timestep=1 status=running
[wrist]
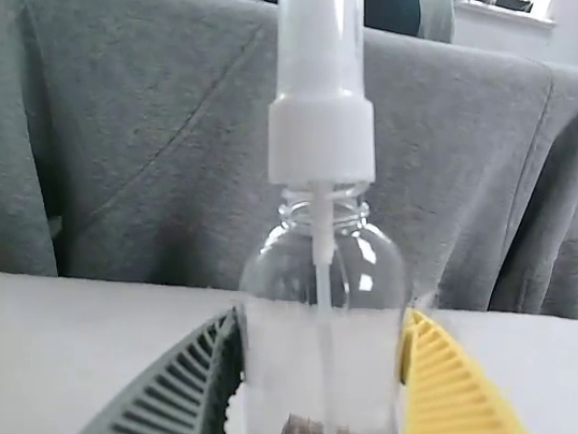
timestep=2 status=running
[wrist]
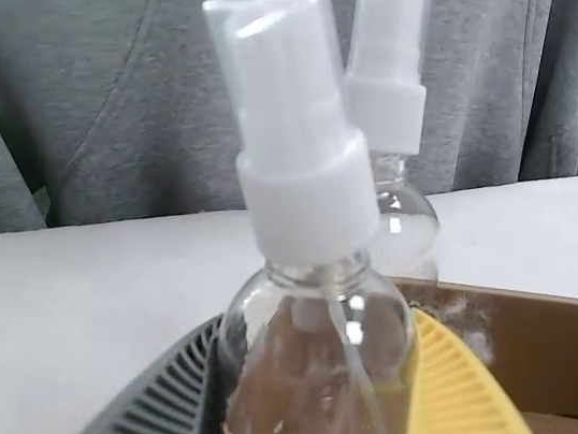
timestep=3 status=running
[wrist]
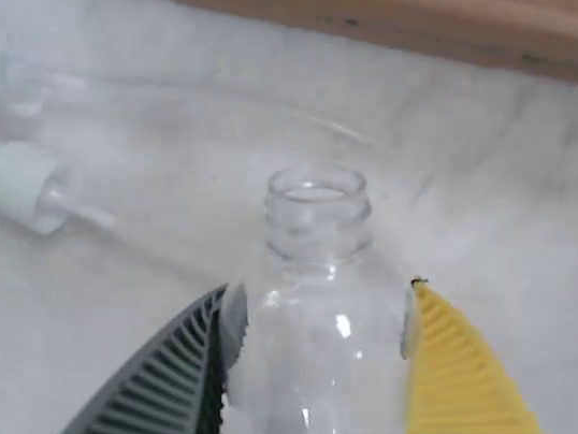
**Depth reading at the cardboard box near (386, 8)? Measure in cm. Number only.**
10.7

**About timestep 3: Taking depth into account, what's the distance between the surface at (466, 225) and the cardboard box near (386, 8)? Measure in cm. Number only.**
7.0

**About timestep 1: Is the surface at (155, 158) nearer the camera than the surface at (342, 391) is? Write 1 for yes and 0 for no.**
0

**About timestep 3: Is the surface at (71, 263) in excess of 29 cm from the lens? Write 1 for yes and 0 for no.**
0

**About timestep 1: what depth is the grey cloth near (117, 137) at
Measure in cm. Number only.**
33.0

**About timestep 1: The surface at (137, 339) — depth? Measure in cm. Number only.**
27.9

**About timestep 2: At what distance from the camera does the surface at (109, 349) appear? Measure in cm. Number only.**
23.1

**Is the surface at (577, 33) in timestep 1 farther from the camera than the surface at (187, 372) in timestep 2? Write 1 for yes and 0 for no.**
1

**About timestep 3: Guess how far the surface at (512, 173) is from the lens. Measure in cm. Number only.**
14.1

